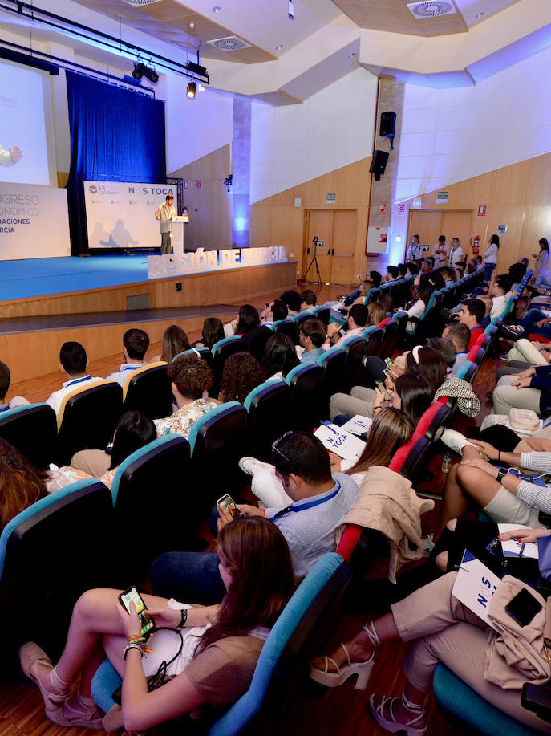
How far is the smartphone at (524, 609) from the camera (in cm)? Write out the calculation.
Opposite edges: (512, 618), (534, 597)
Real span across the view ≈ 8.5 cm
Apparent span = sqrt((534 - 512)^2 + (618 - 597)^2) = 30 px
Focal length ≈ 510 px
Depth = focal length * real span / apparent span = 510 * 8.5 / 30 = 144.5 cm
